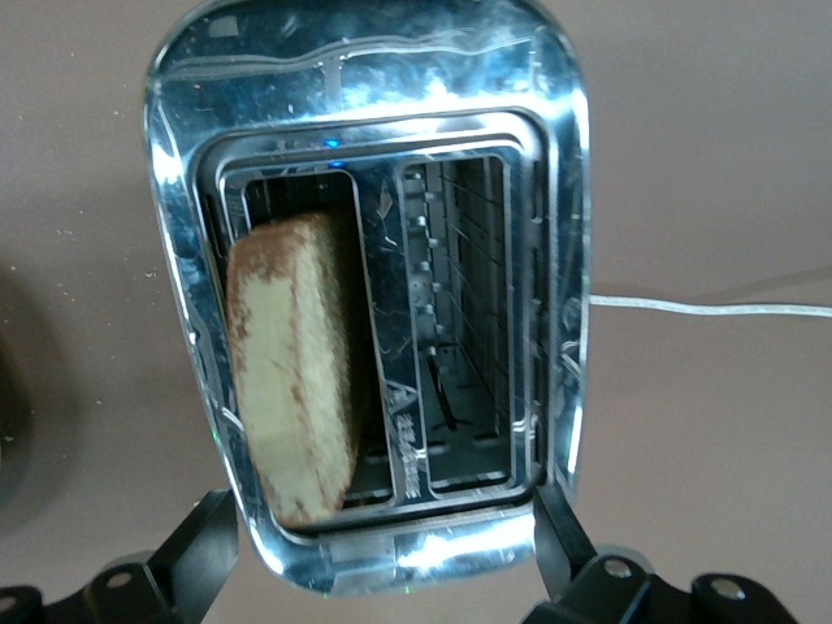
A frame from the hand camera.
Query: the toast seen at (298,372) or the toaster seen at (372,77) closer to fingers
Result: the toast
